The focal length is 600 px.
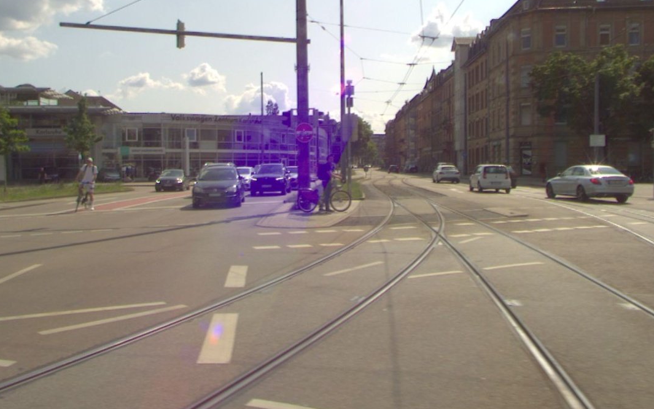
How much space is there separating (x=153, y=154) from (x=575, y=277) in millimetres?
62705

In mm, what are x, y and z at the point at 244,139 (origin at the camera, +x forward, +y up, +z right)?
(72027, 7507, -10138)

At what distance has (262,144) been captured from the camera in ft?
240

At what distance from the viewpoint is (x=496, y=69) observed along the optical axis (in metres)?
67.3

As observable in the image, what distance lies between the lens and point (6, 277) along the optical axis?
786 cm

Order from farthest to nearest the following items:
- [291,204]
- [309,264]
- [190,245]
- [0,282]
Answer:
[291,204] → [190,245] → [309,264] → [0,282]

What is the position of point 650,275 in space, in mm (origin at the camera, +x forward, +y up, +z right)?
(8724, -917, 4383)

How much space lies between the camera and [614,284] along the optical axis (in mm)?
8109

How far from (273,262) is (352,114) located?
1695cm

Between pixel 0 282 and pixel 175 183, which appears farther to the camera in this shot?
pixel 175 183

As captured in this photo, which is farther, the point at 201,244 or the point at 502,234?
the point at 502,234

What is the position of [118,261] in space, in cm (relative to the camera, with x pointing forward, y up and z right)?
(905, -84, -319)

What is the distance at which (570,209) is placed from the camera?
21.3 m

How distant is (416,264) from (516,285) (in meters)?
1.84

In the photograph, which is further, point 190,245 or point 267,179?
point 267,179

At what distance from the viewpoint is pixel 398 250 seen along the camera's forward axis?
35.8 feet

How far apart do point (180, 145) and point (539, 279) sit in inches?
2456

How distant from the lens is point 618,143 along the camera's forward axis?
2322 inches

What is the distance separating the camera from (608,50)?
51.1 metres

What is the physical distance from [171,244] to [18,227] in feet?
21.4

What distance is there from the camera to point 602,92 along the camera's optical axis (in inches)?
1917

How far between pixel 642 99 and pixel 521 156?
1173cm

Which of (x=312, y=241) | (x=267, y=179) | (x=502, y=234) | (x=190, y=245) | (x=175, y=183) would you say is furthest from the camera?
(x=175, y=183)
